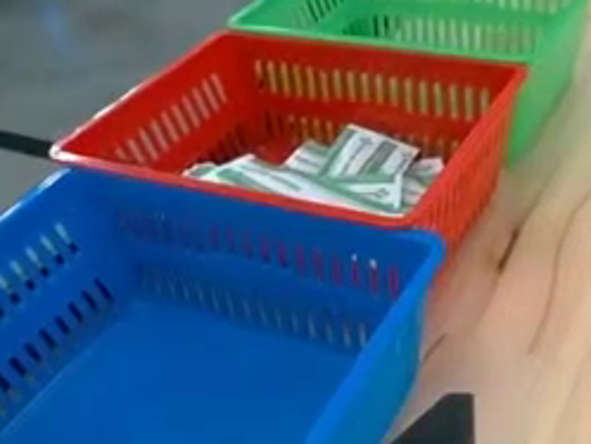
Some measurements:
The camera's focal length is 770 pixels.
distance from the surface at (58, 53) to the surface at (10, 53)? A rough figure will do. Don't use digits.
One hundred ninety-six millimetres
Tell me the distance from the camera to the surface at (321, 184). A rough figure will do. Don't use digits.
Three hundred eighteen millimetres
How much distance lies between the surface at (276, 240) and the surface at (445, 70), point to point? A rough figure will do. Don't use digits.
One hundred twelve millimetres
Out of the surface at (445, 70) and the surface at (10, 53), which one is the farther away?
The surface at (10, 53)
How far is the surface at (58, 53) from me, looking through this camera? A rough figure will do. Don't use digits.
Two thousand eight hundred ninety-six millimetres
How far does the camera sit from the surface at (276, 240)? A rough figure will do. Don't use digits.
Two hundred sixty-four millimetres
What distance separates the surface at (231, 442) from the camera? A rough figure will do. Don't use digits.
Two hundred fifty-four millimetres
